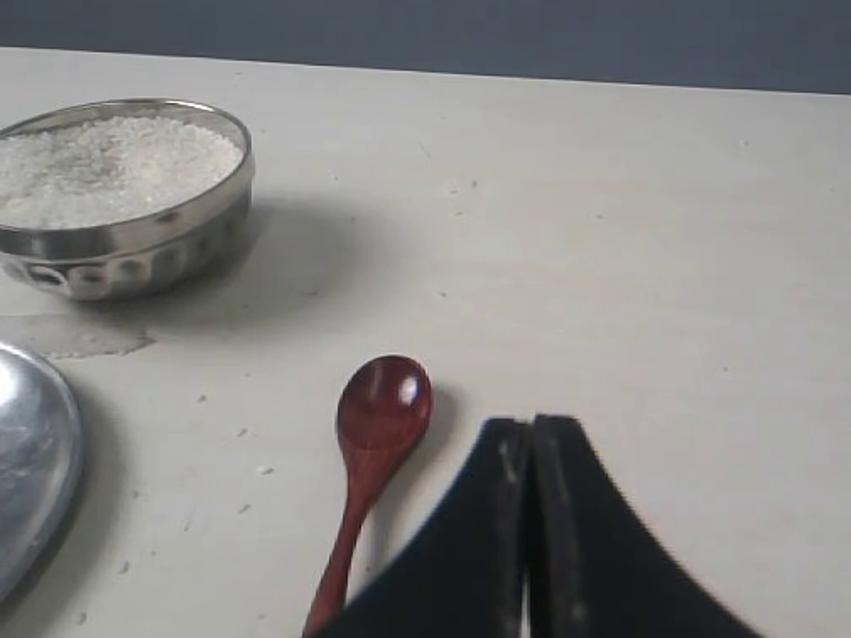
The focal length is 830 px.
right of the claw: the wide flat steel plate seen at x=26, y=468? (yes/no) No.
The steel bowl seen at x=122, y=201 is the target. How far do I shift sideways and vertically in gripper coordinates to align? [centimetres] left: 19.8, down: 4.7
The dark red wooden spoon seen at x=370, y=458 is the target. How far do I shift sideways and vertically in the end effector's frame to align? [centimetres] left: 6.3, down: 11.9
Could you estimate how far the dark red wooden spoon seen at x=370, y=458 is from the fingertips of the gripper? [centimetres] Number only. 22.5
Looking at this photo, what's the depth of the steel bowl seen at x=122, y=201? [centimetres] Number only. 40.7
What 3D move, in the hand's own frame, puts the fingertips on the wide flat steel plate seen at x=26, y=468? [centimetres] left: 19.6, down: 12.0, forward: 17.7
